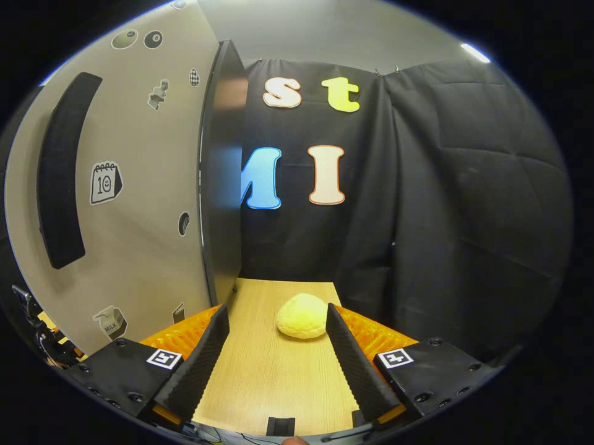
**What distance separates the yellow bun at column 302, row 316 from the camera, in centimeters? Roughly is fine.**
46 cm

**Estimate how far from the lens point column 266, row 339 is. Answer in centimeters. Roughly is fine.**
44 cm

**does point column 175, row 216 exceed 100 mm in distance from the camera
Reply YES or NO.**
YES

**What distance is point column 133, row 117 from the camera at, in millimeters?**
125 mm

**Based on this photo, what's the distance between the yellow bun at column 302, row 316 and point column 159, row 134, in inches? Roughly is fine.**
21 in

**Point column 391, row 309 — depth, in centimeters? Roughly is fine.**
71 cm

